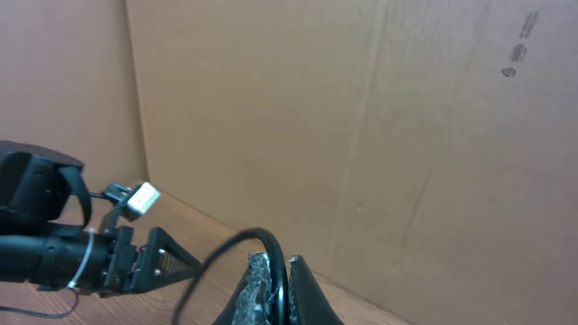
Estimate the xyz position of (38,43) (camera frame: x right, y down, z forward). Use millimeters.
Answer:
(-606, -286, 709)

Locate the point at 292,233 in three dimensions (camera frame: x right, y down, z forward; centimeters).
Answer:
(1.4, 17.8, 72.2)

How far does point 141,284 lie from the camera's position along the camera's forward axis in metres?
0.294

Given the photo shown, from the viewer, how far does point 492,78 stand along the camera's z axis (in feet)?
1.305

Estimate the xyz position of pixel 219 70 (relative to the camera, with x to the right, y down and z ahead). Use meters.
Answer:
(-0.152, -0.205, 0.668)

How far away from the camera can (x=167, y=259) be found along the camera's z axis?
1.068 ft

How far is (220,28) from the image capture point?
24.59 inches

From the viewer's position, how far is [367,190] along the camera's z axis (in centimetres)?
56.9

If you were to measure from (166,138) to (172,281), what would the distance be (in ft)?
2.076

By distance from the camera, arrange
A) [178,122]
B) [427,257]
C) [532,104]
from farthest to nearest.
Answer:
[178,122] > [427,257] > [532,104]

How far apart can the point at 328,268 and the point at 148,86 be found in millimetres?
698

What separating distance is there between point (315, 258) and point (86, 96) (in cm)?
77.3

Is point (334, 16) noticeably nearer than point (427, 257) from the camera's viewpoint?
Yes

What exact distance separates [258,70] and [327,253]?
0.436m

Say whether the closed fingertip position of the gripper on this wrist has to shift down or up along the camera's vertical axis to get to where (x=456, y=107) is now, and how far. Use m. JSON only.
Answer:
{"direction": "up", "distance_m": 0.114}

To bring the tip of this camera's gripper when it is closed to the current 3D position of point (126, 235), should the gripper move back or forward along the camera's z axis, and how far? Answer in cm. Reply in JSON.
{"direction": "forward", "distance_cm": 22.0}

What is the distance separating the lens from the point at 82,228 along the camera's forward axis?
30.4cm

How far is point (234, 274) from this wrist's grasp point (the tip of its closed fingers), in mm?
665

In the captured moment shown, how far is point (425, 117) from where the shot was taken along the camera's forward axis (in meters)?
0.464

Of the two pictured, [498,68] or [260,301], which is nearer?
[260,301]

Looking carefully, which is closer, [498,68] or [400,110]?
[498,68]

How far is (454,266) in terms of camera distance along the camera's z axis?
524 millimetres

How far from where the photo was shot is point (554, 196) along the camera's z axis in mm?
408

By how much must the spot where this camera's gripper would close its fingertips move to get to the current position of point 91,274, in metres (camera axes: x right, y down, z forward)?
(-0.197, 0.081, 0.199)

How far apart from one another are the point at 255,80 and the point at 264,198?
0.938 ft

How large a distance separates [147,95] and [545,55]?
0.883 metres

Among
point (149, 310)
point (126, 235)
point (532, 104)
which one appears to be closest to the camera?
point (126, 235)
